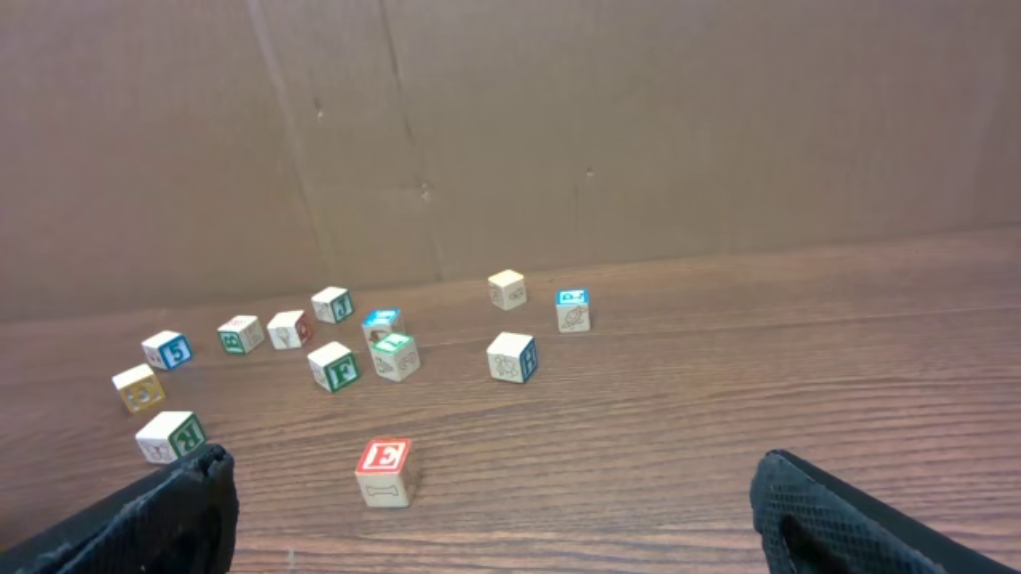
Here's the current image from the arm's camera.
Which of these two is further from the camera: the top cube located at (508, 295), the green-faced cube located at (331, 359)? The top cube is more distant.
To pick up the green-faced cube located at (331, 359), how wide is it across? I'd put it at 38 mm.
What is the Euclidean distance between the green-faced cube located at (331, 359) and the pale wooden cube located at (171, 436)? Around 130 mm, point to point.
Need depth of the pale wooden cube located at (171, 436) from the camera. It's 390 mm away.
